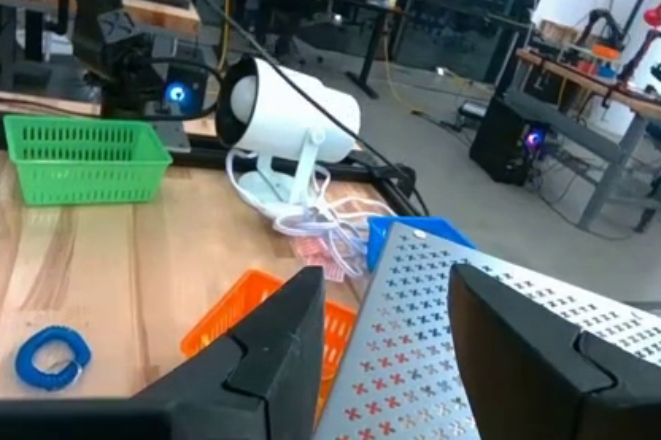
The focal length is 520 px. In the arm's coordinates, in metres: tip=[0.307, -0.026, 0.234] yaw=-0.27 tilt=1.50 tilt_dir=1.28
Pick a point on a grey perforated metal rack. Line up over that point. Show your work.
Grey perforated metal rack: at (418, 345)
Where the gripper would land: below the image
Gap right in the image ≈ 0.060 m
Gap up in the image ≈ 0.145 m
Image right, in the arm's axes = (cos(yaw), sin(yaw)) = (cos(-0.27), sin(-0.27)) = (0.964, -0.267)
Image up, in the arm's axes = (-sin(yaw), cos(yaw)) = (0.267, 0.964)
Move = gap right · image right + gap up · image up = 0.060 · (0.964, -0.267) + 0.145 · (0.267, 0.964) = (0.097, 0.124) m
Target = tip + move = (0.307, -0.026) + (0.097, 0.124) = (0.404, 0.098) m
Distance to move = √(0.097² + 0.124²) = 0.157 m
Lined up to begin with (within 0.02 m)? 0.157 ≥ 0.02, so no
